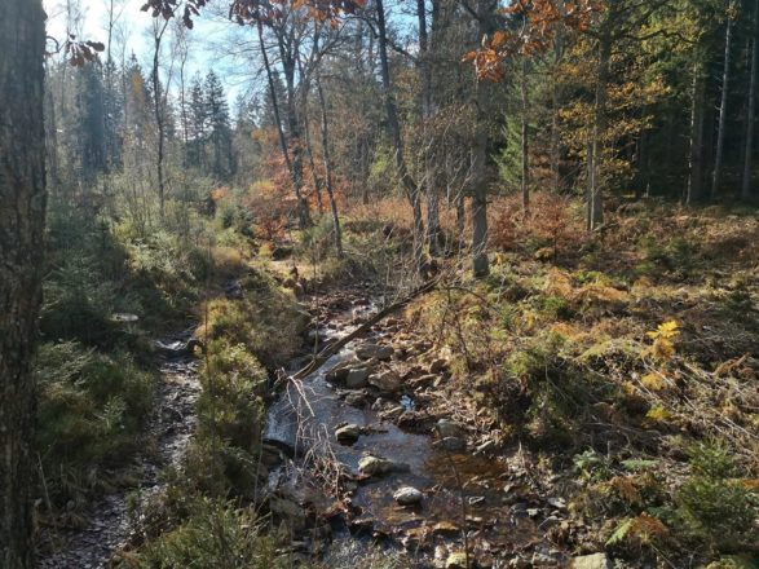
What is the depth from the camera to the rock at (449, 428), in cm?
702.0
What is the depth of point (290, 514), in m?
5.203
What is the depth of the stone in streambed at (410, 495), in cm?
570.3
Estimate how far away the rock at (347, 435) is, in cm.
717.6
